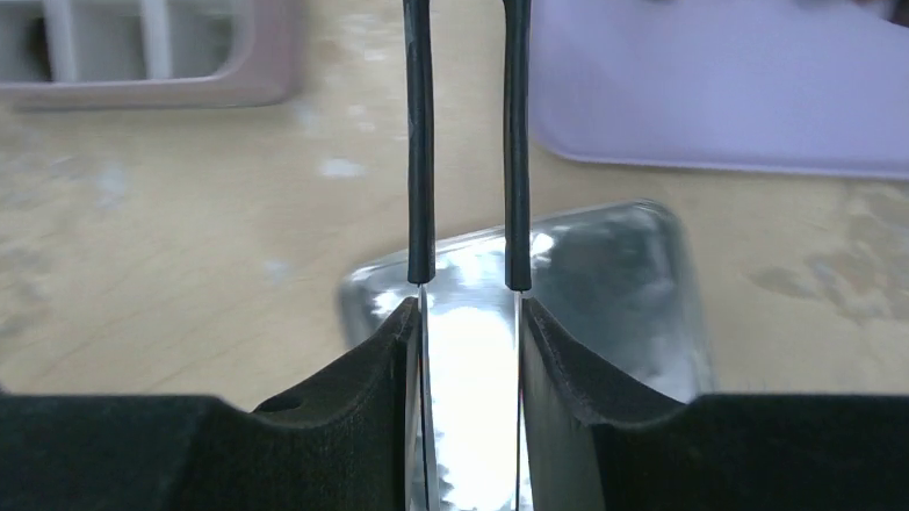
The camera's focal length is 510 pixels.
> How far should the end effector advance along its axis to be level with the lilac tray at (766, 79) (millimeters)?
146 mm
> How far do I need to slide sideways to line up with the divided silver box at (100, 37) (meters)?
Left: 0.184 m
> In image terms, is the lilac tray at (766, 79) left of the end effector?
No
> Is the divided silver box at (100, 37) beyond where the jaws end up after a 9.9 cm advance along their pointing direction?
Yes
